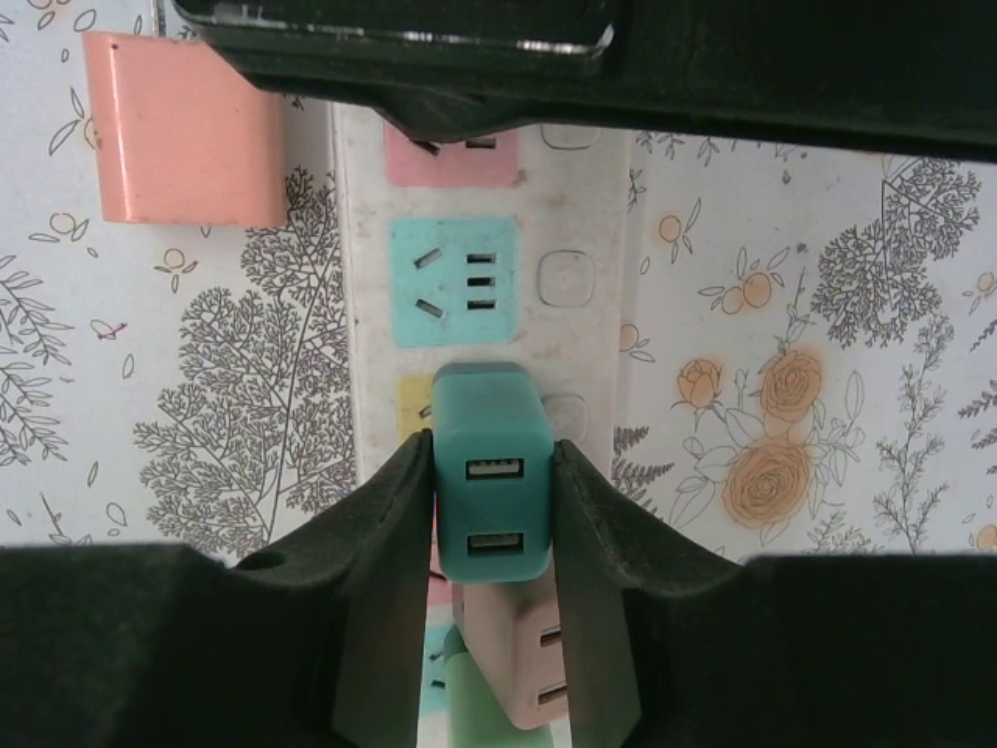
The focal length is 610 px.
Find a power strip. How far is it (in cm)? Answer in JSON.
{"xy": [496, 268], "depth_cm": 16.6}
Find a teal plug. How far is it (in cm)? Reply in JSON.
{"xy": [493, 435], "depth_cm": 12.9}
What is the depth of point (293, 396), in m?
0.194
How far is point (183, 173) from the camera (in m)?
0.145
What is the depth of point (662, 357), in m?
0.219
